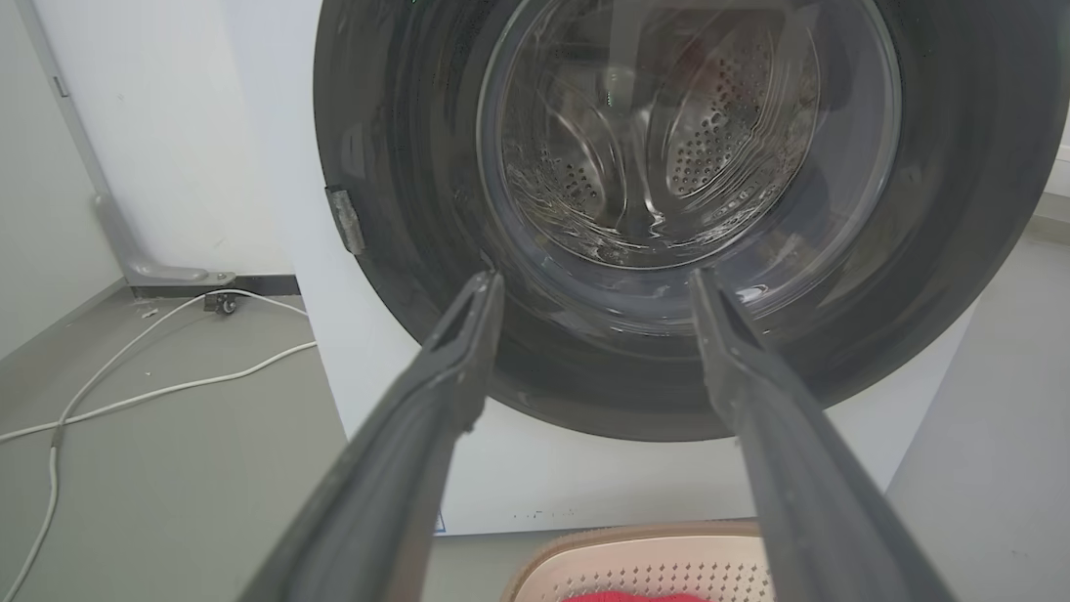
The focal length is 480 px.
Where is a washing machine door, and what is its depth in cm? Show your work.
Pixel: (394, 162)
Endpoints: (325, 179), (1047, 179)
Apparent span = 1047 - 325 = 722 px
Actual span ≈ 49.2 cm
Distance = focal length * actual span / apparent span = 480 * 49.2 / 722 = 32.7 cm
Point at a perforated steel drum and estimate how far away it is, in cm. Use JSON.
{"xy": [706, 133], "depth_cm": 40.2}
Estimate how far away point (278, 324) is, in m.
0.979
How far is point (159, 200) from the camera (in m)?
0.939
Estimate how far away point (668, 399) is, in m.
0.416
